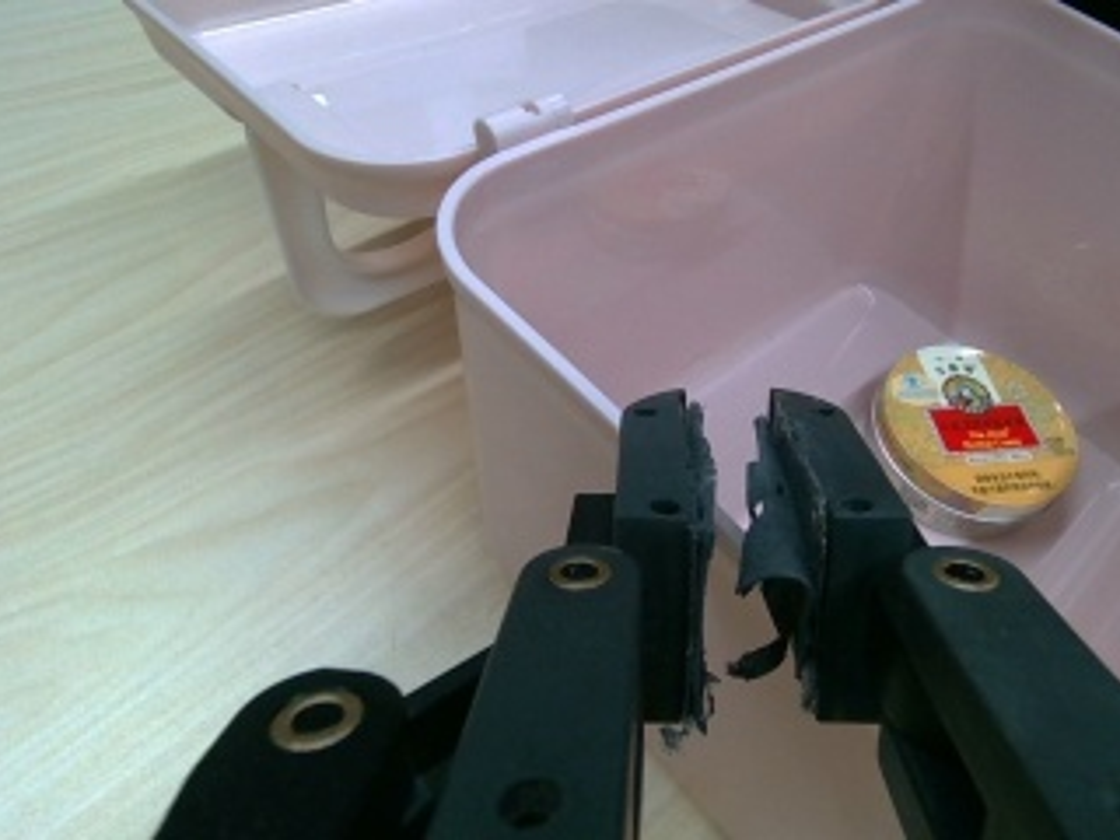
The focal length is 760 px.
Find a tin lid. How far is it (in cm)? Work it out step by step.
Position in the image: (978, 435)
Endpoints: (887, 375), (1062, 492)
Apparent size = √((1062 − 887)² + (492 − 375)²) = 211 px
Actual size ≈ 6.8 cm
Distance = focal length × actual size / apparent size = 760 × 6.8 / 211 = 24.5 cm
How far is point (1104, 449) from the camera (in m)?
0.286
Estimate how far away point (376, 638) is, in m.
0.216
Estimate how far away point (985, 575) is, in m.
0.072
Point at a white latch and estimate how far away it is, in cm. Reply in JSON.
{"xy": [519, 124], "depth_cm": 15.6}
